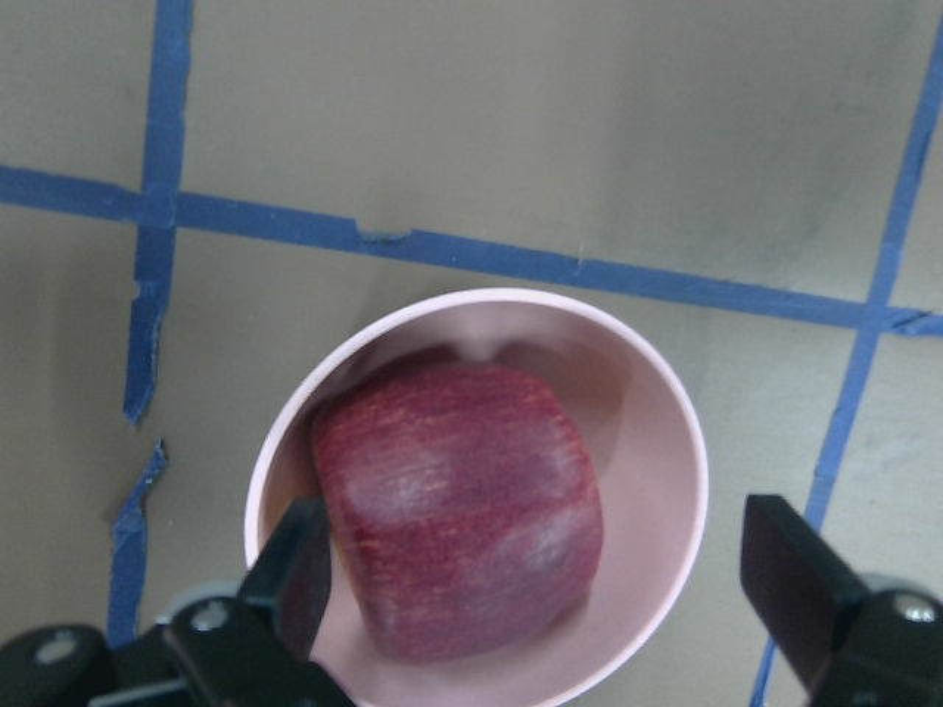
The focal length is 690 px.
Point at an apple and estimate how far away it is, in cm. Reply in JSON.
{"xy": [457, 477], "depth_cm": 17.1}
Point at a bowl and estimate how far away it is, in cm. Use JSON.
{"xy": [624, 396], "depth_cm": 21.0}
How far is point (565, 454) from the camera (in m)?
0.18
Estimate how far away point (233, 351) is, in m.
0.21
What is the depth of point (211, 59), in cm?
18.8
